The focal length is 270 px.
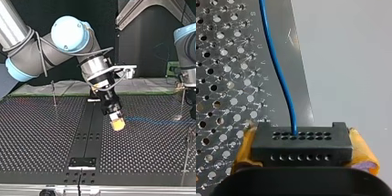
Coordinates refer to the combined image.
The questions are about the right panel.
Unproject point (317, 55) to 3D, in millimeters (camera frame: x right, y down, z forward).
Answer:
(31, -56, 362)

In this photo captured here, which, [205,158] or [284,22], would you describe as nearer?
[205,158]

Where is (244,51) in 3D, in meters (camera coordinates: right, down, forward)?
(-0.059, -0.056, 0.331)

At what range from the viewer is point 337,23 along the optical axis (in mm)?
370

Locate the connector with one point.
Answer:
(301, 144)

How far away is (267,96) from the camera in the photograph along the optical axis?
13.16 inches

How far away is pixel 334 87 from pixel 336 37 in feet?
0.221

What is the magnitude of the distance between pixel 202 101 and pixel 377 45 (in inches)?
9.56

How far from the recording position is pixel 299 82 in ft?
1.124

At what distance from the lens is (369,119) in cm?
37.4

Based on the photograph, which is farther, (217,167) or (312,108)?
(312,108)

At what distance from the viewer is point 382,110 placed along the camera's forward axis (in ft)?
1.241

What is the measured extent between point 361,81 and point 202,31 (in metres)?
0.212

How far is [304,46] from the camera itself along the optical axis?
358 millimetres

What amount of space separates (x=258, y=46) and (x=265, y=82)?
1.73 inches

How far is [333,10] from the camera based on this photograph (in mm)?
369

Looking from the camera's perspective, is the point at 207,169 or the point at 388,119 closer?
the point at 207,169

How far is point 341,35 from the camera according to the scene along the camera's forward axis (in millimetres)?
370
